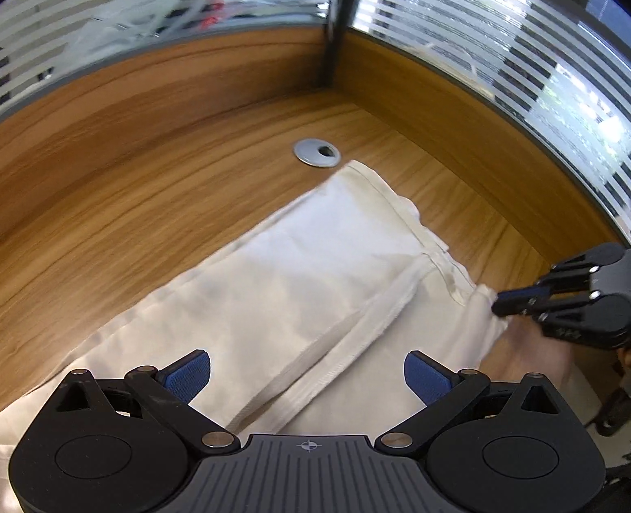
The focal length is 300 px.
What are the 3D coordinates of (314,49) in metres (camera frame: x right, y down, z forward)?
(0.000, -0.336, 0.416)

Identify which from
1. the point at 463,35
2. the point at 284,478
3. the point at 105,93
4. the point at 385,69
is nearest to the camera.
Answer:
the point at 284,478

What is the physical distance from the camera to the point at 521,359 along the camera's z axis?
268 mm

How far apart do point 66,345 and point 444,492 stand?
269 mm

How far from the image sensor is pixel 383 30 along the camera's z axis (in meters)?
0.366

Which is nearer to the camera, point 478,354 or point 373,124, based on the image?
point 478,354

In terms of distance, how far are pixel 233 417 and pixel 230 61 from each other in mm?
399

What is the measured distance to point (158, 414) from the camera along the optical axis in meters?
0.064

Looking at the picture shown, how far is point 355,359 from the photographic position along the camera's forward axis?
23.1cm

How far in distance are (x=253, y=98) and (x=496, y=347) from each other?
454mm

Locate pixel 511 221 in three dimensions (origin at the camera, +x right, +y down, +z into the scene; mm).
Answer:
(292, -56, 388)

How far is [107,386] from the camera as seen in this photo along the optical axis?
75mm

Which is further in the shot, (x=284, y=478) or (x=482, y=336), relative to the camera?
(x=482, y=336)

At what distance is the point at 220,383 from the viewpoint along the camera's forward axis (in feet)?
0.642

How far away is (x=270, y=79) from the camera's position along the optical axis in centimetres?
40.4

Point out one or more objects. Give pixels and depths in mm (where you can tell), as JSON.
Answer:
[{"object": "cream garment", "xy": [296, 272], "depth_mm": 261}, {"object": "wooden desk", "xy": [109, 190], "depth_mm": 276}, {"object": "cable grommet", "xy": [317, 152]}]

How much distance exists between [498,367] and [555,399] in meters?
0.238

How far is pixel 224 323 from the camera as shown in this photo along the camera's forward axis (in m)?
0.222
